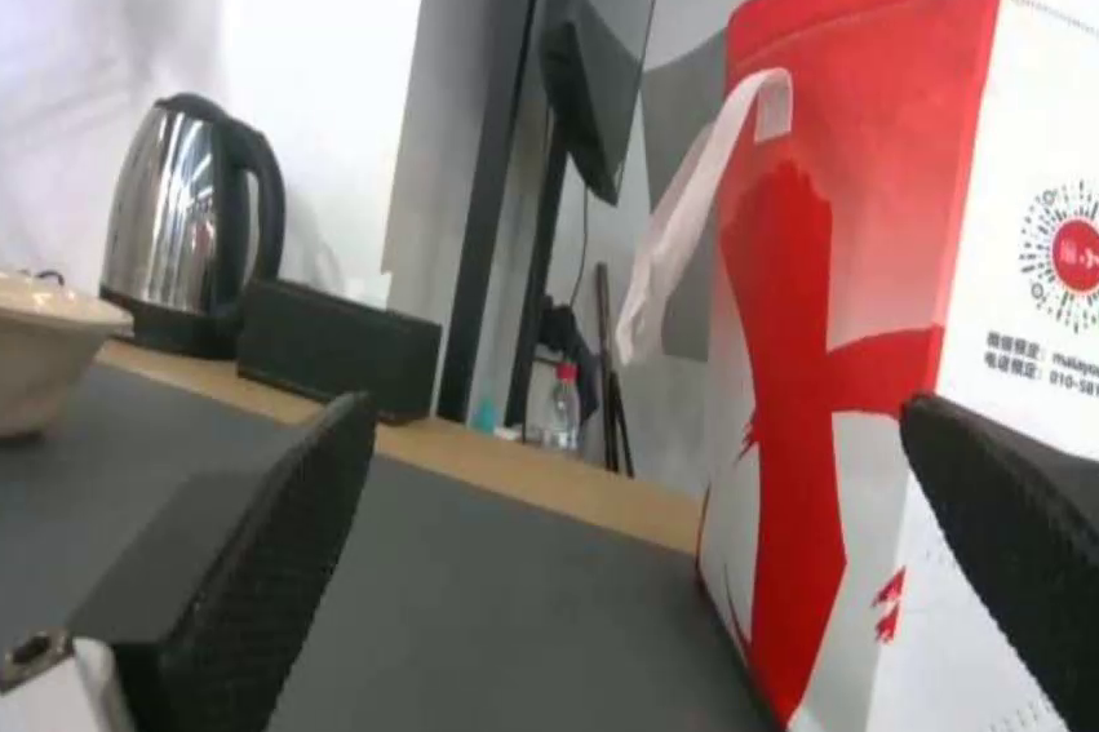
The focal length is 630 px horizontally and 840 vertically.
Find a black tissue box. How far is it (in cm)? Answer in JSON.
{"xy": [310, 342], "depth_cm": 76.4}
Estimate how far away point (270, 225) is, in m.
0.775
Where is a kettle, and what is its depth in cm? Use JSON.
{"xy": [177, 236], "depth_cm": 76.5}
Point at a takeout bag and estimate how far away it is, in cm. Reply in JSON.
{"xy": [956, 187], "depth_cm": 27.5}
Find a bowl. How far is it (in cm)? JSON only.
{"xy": [35, 333], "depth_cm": 36.4}
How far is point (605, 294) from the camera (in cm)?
265.8
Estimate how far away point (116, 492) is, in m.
0.386
